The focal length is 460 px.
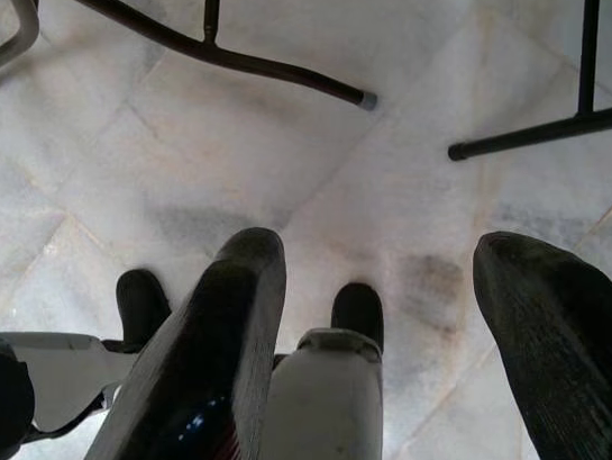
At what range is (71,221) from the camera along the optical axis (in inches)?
27.57

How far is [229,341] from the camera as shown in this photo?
6.1 cm

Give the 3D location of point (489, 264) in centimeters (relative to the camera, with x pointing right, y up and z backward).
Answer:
(3.8, -0.7, -9.3)

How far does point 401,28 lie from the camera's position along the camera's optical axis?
64.9cm

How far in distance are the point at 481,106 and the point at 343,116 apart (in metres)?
0.196

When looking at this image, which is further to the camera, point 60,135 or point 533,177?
point 60,135

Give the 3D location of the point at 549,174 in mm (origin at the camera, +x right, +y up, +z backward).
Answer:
(337, 76, -616)

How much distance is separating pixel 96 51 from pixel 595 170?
76.4cm

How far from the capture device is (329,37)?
662 mm

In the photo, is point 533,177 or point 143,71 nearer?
point 533,177

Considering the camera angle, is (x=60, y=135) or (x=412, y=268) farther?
(x=60, y=135)

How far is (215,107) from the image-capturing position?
0.678m

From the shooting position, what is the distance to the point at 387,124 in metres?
0.645

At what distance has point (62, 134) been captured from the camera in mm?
711

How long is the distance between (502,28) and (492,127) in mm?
145

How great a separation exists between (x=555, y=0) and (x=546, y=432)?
728mm

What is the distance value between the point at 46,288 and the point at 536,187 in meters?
0.735

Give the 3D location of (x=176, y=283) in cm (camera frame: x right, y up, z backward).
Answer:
(-19.0, -7.9, -67.3)

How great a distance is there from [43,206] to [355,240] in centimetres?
48.7

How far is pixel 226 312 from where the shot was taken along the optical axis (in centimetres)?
6.5

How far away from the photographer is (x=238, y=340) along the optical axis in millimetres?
62
